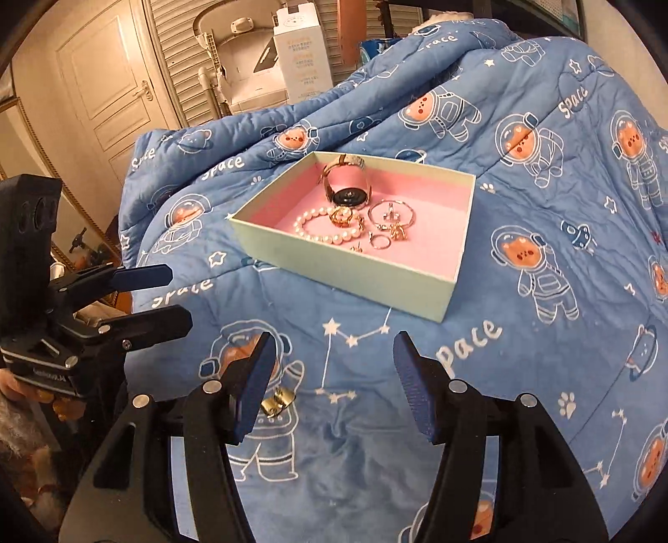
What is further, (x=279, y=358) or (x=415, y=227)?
(x=415, y=227)

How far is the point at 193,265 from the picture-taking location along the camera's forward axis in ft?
0.817

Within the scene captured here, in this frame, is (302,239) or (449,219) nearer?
(302,239)

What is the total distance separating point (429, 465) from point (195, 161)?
0.446m

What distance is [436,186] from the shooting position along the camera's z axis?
249mm

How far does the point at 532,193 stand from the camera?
24.1cm

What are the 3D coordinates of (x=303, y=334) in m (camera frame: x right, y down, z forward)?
(-0.022, 0.048, 0.185)

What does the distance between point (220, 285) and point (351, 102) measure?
304 millimetres

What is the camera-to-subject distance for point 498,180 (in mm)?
266

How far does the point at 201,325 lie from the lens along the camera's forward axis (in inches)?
7.87

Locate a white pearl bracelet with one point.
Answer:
(321,228)

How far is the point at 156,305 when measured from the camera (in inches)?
8.48

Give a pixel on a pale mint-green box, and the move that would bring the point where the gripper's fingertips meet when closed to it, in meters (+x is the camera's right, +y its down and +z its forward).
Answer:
(359,272), offset (0.017, -0.034, 0.048)

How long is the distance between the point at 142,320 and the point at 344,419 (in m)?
0.129

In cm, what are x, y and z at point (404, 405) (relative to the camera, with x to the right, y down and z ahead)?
(4.5, 8.5, 14.1)

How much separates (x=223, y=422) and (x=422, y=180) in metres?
0.270

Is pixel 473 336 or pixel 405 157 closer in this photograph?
pixel 473 336

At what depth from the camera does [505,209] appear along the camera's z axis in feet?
0.800

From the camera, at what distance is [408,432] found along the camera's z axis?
129mm
